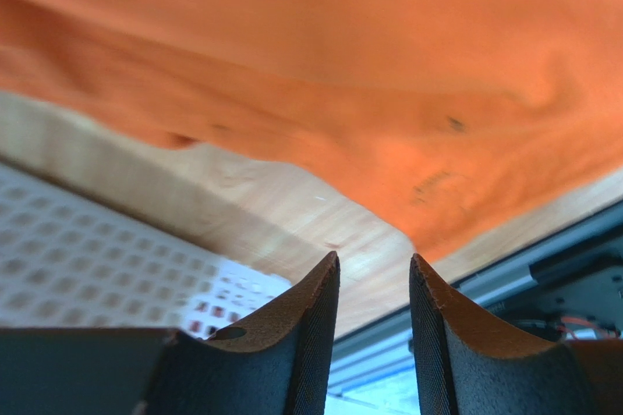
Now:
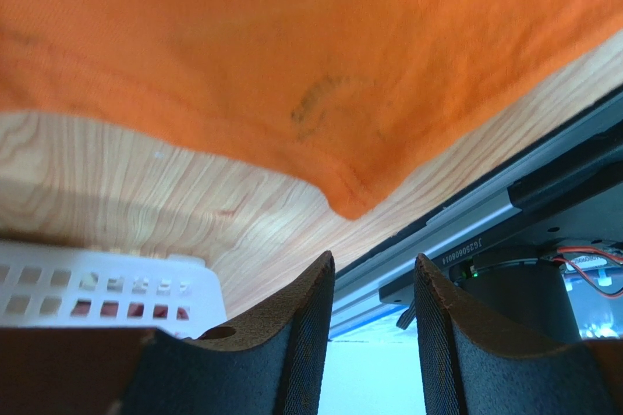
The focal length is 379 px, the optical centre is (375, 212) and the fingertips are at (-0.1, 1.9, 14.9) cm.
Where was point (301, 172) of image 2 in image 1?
[403, 225]
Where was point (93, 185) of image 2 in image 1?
[266, 211]
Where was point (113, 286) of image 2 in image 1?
[219, 288]
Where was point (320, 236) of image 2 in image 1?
[387, 278]
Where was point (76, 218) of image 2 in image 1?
[233, 231]
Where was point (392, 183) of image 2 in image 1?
[462, 241]
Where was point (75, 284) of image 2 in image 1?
[198, 281]
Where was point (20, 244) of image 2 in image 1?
[181, 241]
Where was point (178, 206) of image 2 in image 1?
[304, 235]
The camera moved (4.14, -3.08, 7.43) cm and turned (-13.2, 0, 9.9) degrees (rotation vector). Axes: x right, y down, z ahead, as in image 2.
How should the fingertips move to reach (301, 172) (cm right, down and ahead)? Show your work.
Match in image 1: (403, 225)
Lens distortion: small
With the camera's turn undone = (403, 225) rotated by (13.2, 0, -9.9) degrees = (398, 132)
Parallax in x = 398 - 301 = 97 px
Pixels from centre = 398 - 375 = 23 px
Depth = (focal length * move right - pixels from centre * move ahead) / parallax = (379 * 4.14 - 23 * 7.43) / 97 = (1569.06 - 170.89) / 97 = 1398.17 / 97 = 14.4 cm
Right of the camera = (x - centre x) * depth / focal length = (301 - 375) * 14.4 / 379 = -2.8 cm
Down from the camera = (y - centre y) * depth / focal length = (172 - 212) * 14.4 / 379 = -1.5 cm
Offset = (right, down, depth) - fingertips = (-2.8, -1.5, 14.4) - (-0.1, 1.9, 14.9) = (-2.7, -3.4, -0.5) cm
Between the fingers? no
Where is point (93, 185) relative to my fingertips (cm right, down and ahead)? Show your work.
Match in image 1: (266, 211)
Lens distortion: small
With the camera's turn undone = (266, 211) rotated by (13.2, 0, -9.9) degrees = (257, 142)
Parallax in x = 257 - 93 = 164 px
Pixels from centre = 257 - 375 = -118 px
Depth = (focal length * move right - pixels from centre * move ahead) / parallax = (379 * 4.14 - (-118) * 7.43) / 164 = (1569.06 - (-876.74)) / 164 = 2445.8 / 164 = 14.9 cm
Right of the camera = (x - centre x) * depth / focal length = (93 - 375) * 14.9 / 379 = -11.1 cm
Down from the camera = (y - centre y) * depth / focal length = (185 - 212) * 14.9 / 379 = -1.1 cm
Offset = (right, down, depth) - fingertips = (-11.1, -1.1, 14.9) - (-0.1, 1.9, 14.9) = (-11.0, -3.0, 0.0) cm
Between the fingers? no
